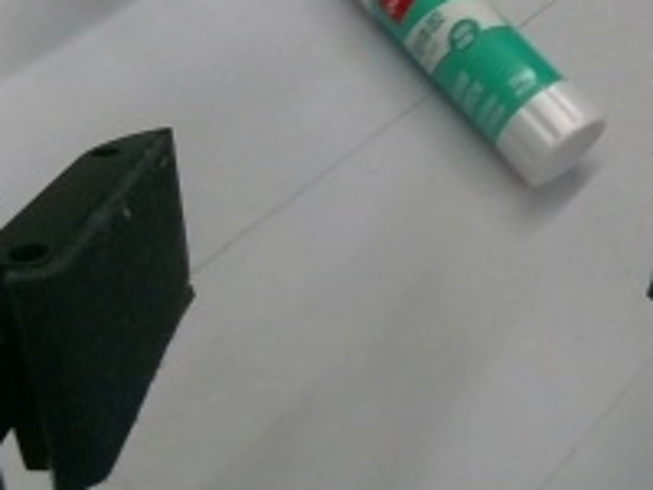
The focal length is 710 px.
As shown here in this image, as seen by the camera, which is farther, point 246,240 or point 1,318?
point 246,240

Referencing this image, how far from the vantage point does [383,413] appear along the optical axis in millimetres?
161

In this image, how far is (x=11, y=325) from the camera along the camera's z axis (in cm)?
7.7

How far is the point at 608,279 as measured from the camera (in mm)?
178

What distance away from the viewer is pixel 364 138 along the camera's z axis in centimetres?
19.6

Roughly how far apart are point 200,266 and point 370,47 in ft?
0.277

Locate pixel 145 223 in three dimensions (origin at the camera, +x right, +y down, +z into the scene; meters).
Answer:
(-0.023, -0.003, 0.093)

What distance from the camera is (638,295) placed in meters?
0.175

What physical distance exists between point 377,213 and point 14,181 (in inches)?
3.67

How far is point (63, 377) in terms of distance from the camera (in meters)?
0.078

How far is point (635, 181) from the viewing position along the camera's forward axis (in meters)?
0.191

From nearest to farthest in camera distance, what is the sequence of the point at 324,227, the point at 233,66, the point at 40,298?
the point at 40,298 → the point at 324,227 → the point at 233,66

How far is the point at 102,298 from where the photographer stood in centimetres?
8.3

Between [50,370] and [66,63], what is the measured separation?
14.9 centimetres

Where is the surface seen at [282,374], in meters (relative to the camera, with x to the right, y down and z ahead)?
(-0.010, 0.030, 0.165)

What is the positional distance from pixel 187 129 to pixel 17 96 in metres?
0.048

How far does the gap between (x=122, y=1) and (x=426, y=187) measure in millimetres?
108

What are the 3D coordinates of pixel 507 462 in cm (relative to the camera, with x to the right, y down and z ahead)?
(4.1, 4.9, 15.6)

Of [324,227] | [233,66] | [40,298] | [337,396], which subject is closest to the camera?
[40,298]

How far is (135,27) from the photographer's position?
211mm

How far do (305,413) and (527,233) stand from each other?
0.074 m

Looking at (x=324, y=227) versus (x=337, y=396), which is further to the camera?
(x=324, y=227)
